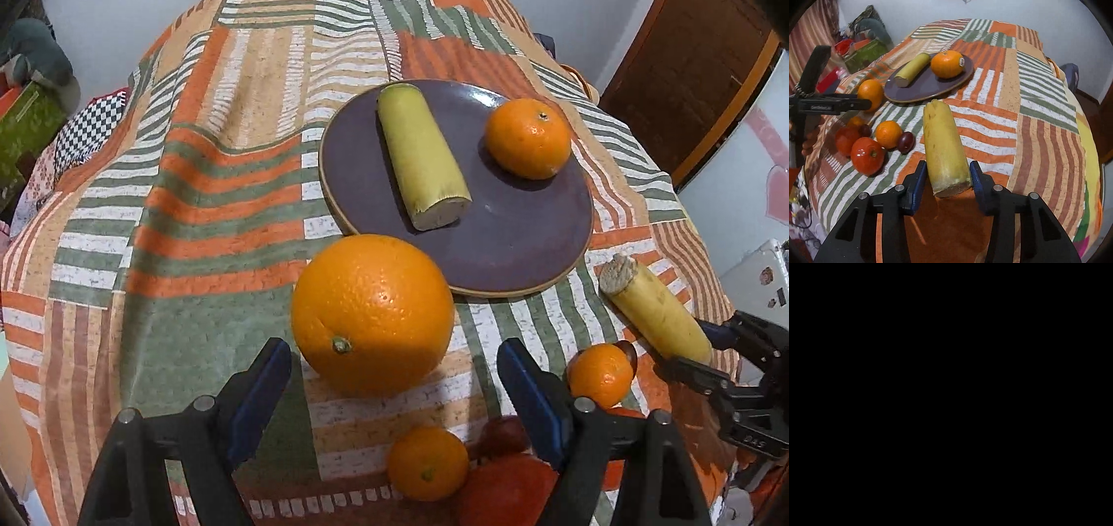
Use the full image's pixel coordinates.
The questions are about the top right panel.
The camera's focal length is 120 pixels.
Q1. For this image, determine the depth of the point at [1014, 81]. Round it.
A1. approx. 19 cm

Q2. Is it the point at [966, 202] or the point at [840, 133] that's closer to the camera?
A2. the point at [966, 202]

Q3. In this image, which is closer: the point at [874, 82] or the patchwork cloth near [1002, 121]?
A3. the patchwork cloth near [1002, 121]

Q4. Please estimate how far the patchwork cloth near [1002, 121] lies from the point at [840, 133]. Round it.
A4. approx. 24 cm

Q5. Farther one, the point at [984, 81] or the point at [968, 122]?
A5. the point at [984, 81]

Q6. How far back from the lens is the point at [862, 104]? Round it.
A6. approx. 17 cm

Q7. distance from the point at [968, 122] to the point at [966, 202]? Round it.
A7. approx. 10 cm

